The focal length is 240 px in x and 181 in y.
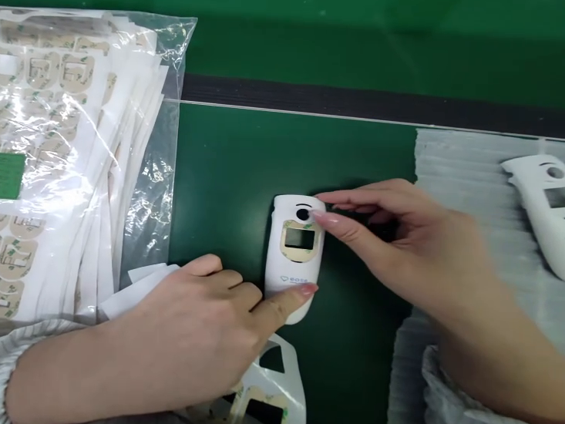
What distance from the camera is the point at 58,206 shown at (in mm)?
143

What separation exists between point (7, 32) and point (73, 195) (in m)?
0.192

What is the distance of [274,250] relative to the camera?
21.9 cm

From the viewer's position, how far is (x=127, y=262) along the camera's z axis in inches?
7.38

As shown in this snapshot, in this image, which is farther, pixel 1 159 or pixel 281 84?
pixel 281 84

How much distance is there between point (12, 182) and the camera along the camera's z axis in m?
0.126

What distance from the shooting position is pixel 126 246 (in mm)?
186

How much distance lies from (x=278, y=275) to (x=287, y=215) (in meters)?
0.063

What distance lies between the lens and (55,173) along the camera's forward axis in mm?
137

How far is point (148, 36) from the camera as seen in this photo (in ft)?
0.515

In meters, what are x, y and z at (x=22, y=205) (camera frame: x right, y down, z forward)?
(-0.197, -0.002, 0.132)

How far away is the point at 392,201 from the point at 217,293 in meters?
0.145

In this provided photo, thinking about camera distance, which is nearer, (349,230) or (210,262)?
(210,262)

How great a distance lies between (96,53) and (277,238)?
0.847 feet

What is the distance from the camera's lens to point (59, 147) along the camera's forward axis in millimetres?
139

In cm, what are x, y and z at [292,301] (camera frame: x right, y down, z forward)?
(0.3, 8.3, 19.9)

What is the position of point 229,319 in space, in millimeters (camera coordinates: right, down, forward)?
(-30, 79, 144)

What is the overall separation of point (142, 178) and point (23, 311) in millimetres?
167

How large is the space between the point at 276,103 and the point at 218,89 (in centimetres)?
5.6

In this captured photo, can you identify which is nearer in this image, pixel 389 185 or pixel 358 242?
pixel 358 242

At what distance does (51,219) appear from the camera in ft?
0.464
